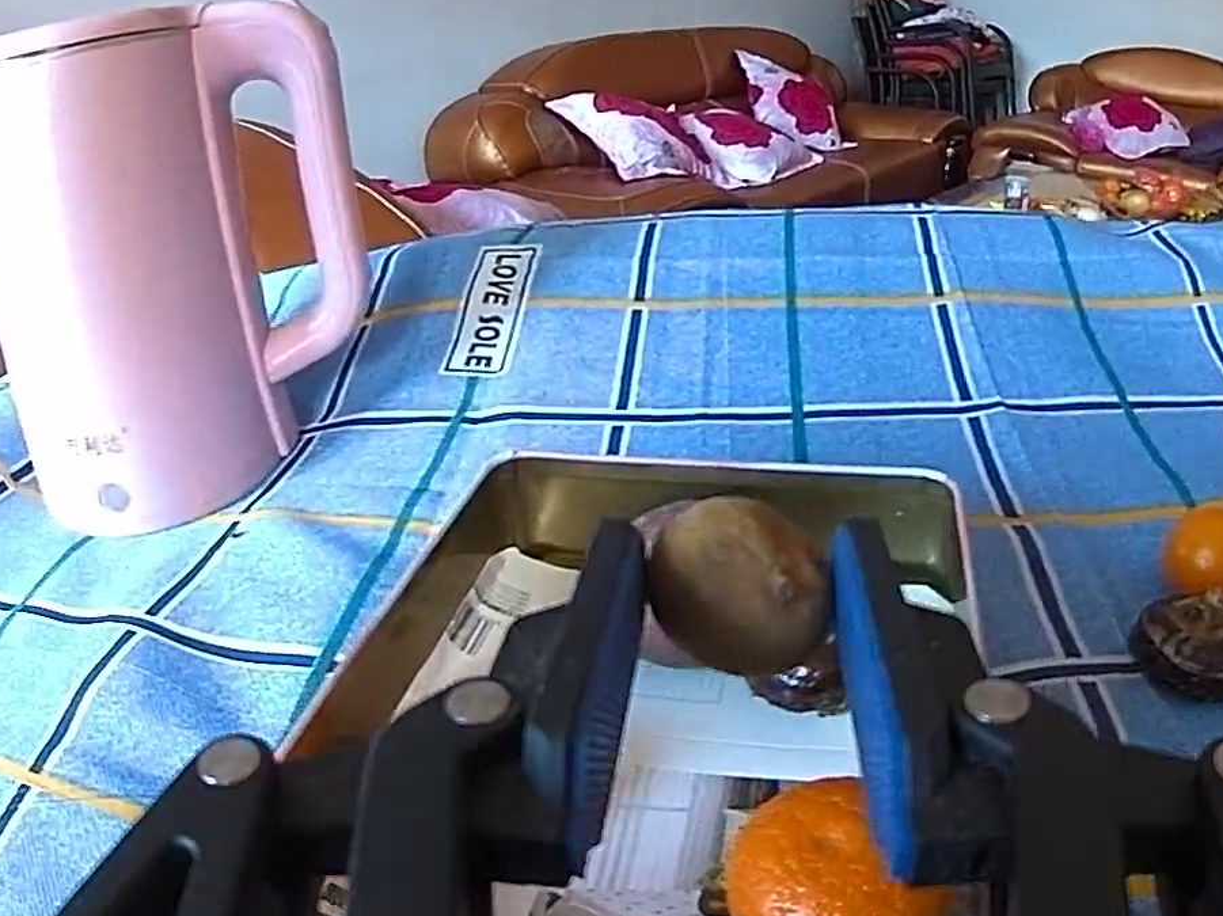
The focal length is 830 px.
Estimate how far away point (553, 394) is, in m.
0.376
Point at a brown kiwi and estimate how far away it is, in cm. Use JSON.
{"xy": [741, 600], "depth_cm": 11.1}
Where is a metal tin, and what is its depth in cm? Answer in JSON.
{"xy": [938, 506], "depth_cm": 24.1}
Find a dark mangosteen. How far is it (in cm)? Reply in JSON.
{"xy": [1191, 642], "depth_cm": 20.2}
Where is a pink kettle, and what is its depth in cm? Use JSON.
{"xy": [140, 277], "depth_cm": 26.9}
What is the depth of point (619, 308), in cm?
41.9
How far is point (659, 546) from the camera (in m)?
0.118
